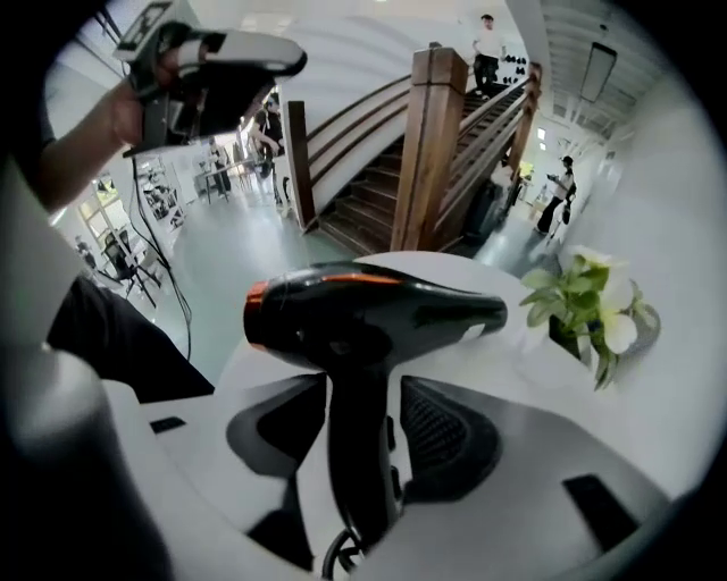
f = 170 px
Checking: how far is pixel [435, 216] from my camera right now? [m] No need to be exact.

Around 0.7 m.

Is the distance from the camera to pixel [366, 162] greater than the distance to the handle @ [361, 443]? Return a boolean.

True

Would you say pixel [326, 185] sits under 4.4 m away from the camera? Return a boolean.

True

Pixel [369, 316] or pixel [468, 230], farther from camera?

Pixel [468, 230].

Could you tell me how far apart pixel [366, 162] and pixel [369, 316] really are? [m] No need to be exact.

Around 2.4 m.

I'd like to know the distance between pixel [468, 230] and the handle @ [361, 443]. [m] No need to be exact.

Around 2.1 m.

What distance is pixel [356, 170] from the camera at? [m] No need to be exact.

Around 1.9 m.

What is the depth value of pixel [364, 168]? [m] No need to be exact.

Around 1.9 m.

